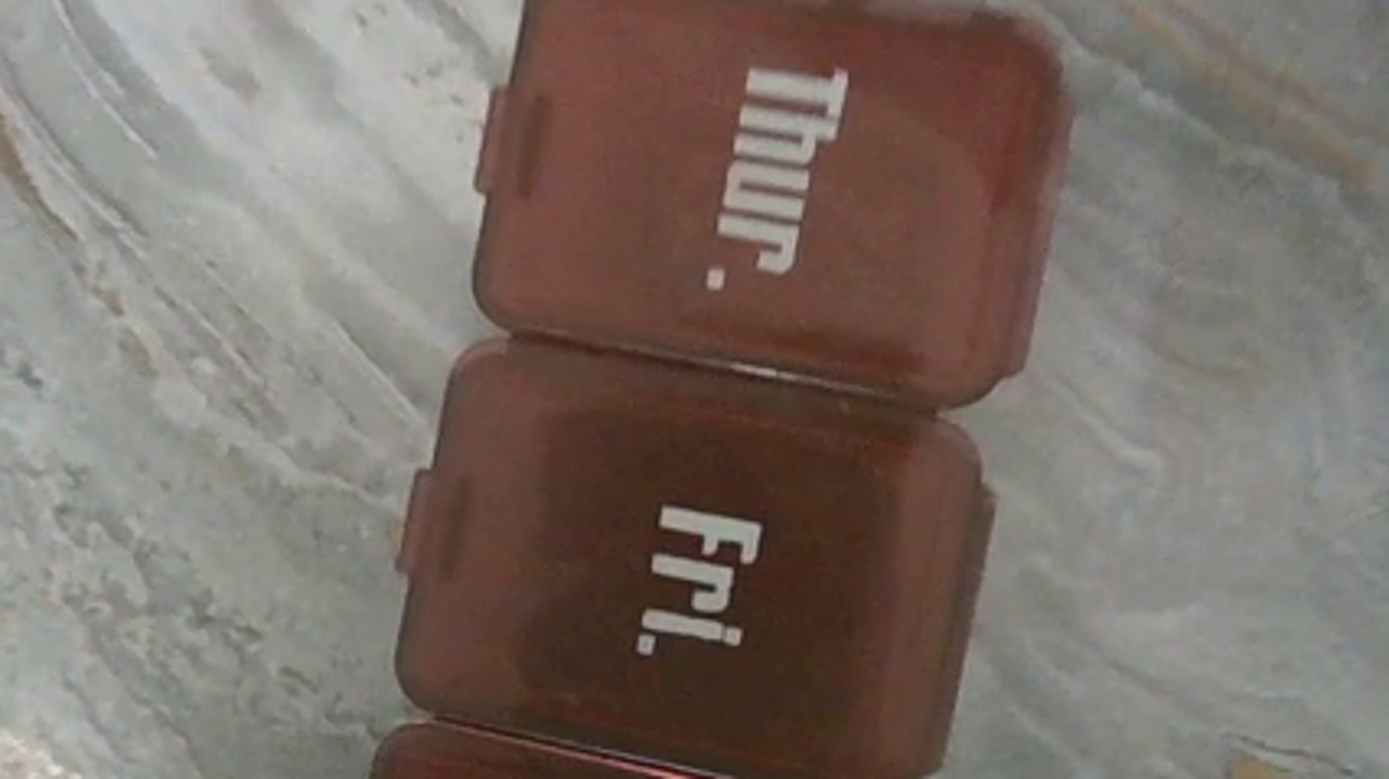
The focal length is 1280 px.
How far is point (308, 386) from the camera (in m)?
0.117
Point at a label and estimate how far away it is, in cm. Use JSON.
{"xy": [790, 115], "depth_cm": 8.9}
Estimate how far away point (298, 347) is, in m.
0.117
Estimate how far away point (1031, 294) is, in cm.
9.0
